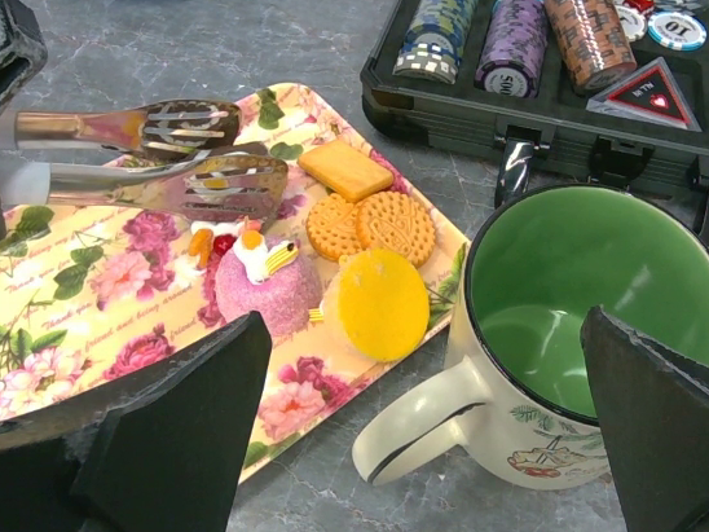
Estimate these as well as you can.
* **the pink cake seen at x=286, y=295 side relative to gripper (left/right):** Left.
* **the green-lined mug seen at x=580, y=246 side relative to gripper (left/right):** Right.
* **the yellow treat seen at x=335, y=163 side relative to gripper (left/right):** Left.
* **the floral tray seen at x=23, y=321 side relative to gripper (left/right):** Left.
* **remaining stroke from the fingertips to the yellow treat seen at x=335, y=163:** 18.4 centimetres.
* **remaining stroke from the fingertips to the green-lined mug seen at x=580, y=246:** 8.7 centimetres.
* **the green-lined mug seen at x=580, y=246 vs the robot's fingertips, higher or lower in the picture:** Higher.
